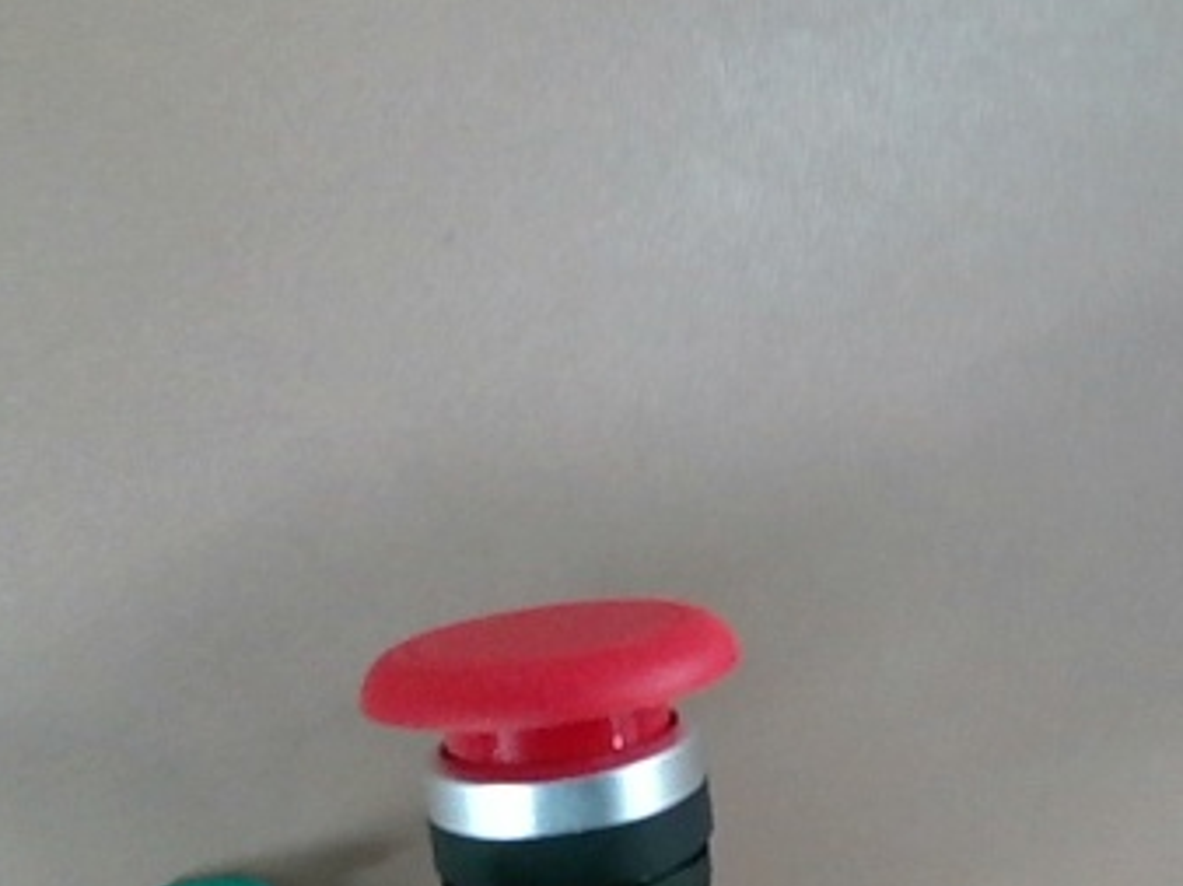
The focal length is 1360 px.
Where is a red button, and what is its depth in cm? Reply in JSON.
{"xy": [568, 688], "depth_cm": 13.5}
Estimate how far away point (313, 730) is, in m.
0.266
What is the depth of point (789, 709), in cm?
26.7
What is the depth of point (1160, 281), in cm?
25.6
